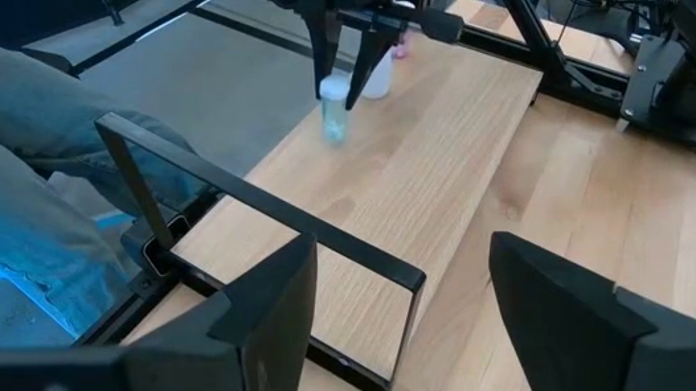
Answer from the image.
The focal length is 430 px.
The spot at (297, 85) has a depth from the camera of 196.7 centimeters.
Measured from the camera, the farther of the spot at (655, 71) and the spot at (256, 255) is the spot at (655, 71).
The camera is separated from the spot at (228, 122) by 180.9 centimeters.
From where the picture was taken, the spot at (578, 251) is about 39.3 centimeters away.
Checking the spot at (118, 62) against the spot at (654, 263), the one with less depth is the spot at (654, 263).
The spot at (256, 255) and the spot at (578, 251) are 29.6 centimeters apart.
